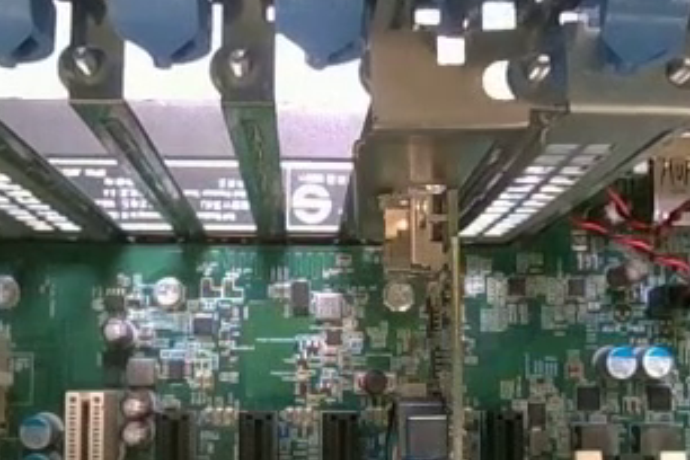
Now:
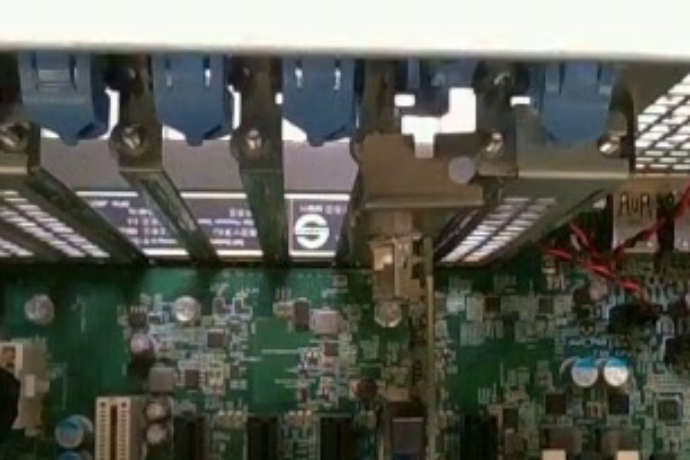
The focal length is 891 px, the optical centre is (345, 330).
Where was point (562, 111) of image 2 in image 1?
[628, 26]
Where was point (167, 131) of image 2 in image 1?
[130, 50]
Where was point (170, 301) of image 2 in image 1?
[151, 282]
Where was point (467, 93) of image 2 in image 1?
[505, 8]
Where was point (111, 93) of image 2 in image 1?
[59, 4]
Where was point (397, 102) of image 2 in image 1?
[419, 19]
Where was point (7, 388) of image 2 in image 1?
out of view
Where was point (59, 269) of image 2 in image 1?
[26, 246]
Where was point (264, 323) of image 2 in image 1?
[258, 307]
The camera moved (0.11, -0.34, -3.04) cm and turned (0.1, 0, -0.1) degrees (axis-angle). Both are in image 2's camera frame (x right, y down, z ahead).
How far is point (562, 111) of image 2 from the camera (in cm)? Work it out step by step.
Match in image 1: (628, 26)
Lens distortion: small
Corrected for the turn = (628, 26) rotated by (-0.1, 0, 0.1) degrees = (628, 28)
Shift in y = 28 - 111 = -83 px
Pixels from centre = 28 - 330 = -302 px
Depth = (focal length * move down - pixels from centre * move ahead) / shift = (891 * (-0.34) - (-302) * (-3.04)) / (-83) = (-302.94 - 918.08) / (-83) = -1221.02 / (-83) = 14.7 cm
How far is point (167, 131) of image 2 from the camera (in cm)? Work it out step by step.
Match in image 1: (130, 50)
Lens distortion: small
Corrected for the turn = (130, 50) rotated by (-0.1, 0, 0.1) degrees = (131, 51)
Shift in y = 51 - 131 = -80 px
Pixels from centre = 51 - 330 = -279 px
Depth = (focal length * move down - pixels from centre * move ahead) / shift = (891 * (-0.34) - (-279) * (-3.04)) / (-80) = (-302.94 - 848.16) / (-80) = -1151.1 / (-80) = 14.4 cm
